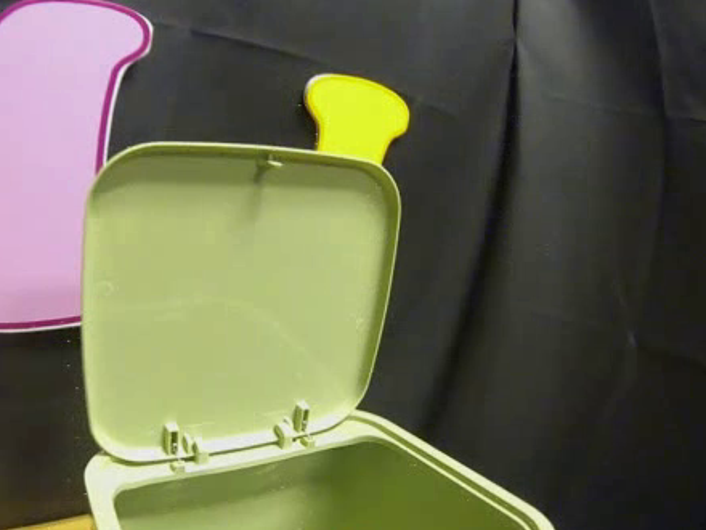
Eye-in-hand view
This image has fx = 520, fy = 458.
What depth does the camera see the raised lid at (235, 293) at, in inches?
10.7 inches, roughly.
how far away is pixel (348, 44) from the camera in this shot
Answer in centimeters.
I'd say 50.4 centimeters.
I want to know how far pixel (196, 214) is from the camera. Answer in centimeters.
25.3 centimeters, roughly.
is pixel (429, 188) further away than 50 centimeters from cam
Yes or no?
Yes
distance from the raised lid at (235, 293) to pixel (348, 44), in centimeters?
Best guess: 37.2 centimeters.
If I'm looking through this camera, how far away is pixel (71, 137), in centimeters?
32.8 centimeters from the camera.
